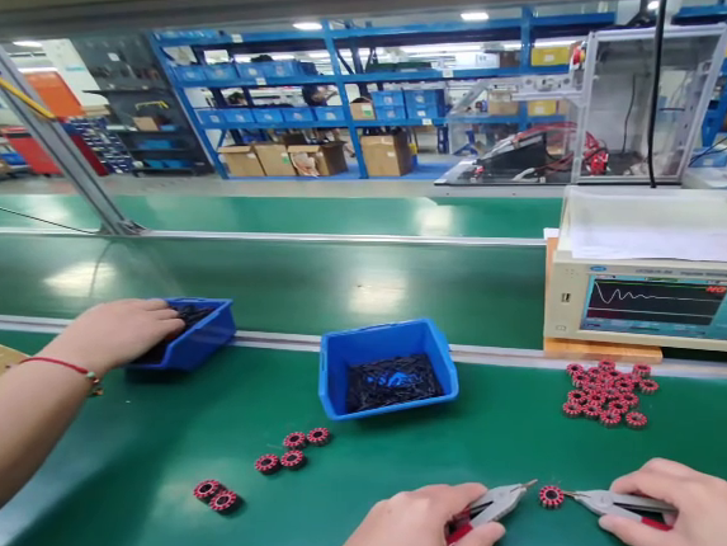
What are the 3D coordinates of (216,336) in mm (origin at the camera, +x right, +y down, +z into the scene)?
(-177, 111, 565)

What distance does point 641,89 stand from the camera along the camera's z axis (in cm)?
135.1

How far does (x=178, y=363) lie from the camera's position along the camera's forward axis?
498mm

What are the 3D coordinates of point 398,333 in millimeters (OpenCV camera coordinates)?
(39, 90, 447)

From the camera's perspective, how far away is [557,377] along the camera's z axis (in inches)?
14.89

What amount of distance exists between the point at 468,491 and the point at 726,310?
0.330 metres

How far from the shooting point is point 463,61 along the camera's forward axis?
608.9cm

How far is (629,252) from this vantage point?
0.350 metres

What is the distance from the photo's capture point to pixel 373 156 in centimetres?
465.0

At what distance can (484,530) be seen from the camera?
0.712ft

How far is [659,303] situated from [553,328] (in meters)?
0.115

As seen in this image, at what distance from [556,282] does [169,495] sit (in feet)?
1.382

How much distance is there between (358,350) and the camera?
44.5 centimetres

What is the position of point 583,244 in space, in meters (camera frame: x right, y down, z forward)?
(0.225, -0.042, 0.381)

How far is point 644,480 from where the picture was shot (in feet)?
0.685

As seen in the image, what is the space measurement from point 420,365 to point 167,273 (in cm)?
100.9
